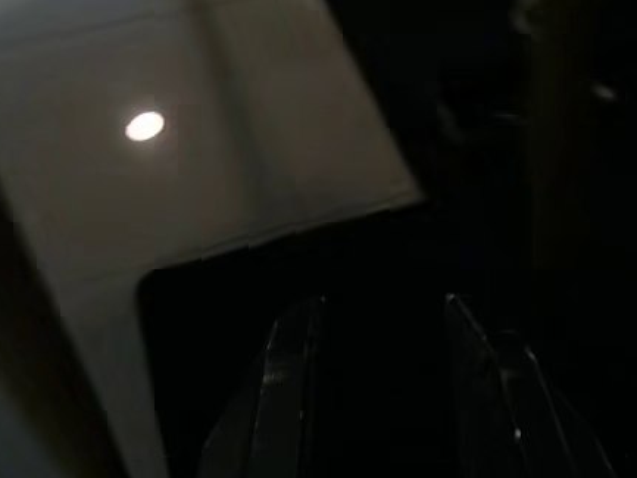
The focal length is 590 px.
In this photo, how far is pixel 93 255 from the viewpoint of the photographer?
3.052 feet

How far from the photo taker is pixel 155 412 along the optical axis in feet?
2.632

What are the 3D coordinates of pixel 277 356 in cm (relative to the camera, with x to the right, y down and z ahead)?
(-0.6, 1.7, 8.7)

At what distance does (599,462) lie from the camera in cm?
6.9

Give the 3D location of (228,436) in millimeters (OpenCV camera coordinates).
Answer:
(-11, 25, 76)

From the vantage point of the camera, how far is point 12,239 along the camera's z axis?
33.7cm

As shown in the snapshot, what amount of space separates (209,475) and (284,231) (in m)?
0.859

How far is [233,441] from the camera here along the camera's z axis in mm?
75

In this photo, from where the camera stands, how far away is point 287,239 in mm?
910

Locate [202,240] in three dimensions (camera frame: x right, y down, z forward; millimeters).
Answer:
(-179, 2, 934)

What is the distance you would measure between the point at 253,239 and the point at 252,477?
2.842 feet

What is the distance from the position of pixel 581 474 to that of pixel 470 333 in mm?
31

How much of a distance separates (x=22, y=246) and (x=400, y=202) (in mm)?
679

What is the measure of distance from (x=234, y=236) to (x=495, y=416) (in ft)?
2.849

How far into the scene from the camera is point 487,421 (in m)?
0.083

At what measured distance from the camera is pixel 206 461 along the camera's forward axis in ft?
0.240

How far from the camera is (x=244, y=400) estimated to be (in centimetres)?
8.0

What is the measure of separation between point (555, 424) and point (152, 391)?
80.3 cm
